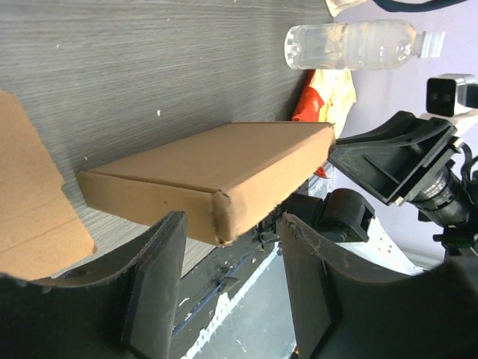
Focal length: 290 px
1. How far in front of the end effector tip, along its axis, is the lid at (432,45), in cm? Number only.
28.0
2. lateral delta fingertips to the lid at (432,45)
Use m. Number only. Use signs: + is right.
+0.247
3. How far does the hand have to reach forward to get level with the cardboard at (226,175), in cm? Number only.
3.1
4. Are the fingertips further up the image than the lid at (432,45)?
no
